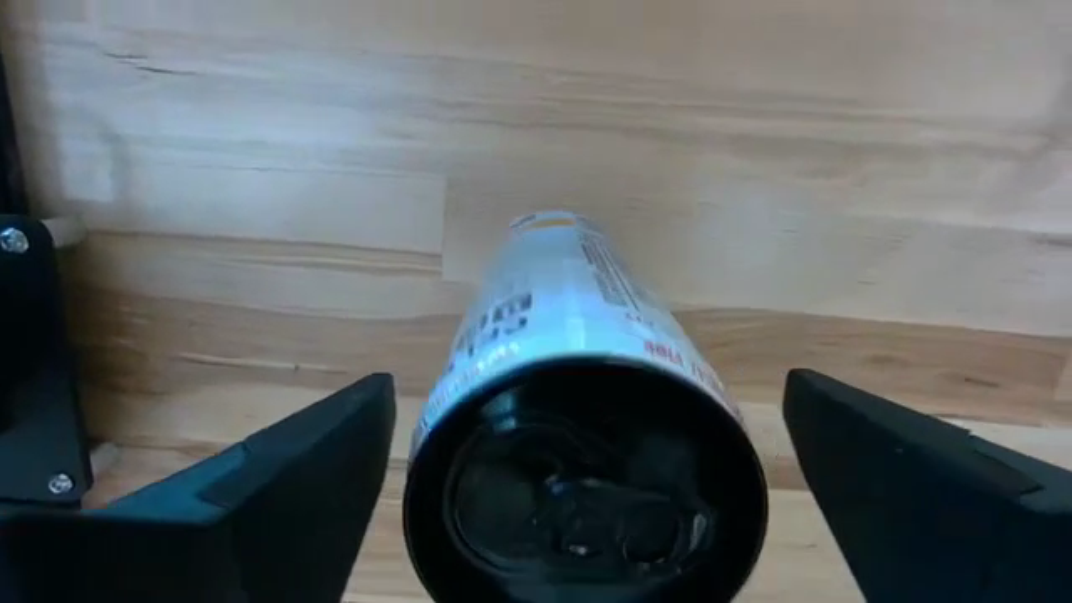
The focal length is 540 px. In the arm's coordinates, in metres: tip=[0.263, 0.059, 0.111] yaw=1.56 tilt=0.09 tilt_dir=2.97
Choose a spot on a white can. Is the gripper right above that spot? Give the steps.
White can: at (577, 453)
Going straight down, the gripper lands at: (589, 400)
Gap right in the picture ≈ -0.005 m
Gap up in the picture ≈ 0.007 m (as if seen from straight overhead; perspective puts the point's pixel below the landing spot)
Picture right, in the arm's axes = (cos(yaw), sin(yaw)) = (cos(1.56), sin(1.56)) = (0.011, 1.000)
Picture up, in the arm's axes = (-sin(yaw), cos(yaw)) = (-1.000, 0.011)
Move = gap right · picture right + gap up · picture up = -0.005 · (0.011, 1.000) + 0.007 · (-1.000, 0.011) = (-0.007, -0.005) m
New position = tip + move = (0.263, 0.059) + (-0.007, -0.005) = (0.256, 0.054) m
Length of the move = √((-0.007)² + (-0.005)²) = 0.009 m
Lined up (within 0.02 m)? 0.009 < 0.02, so yes
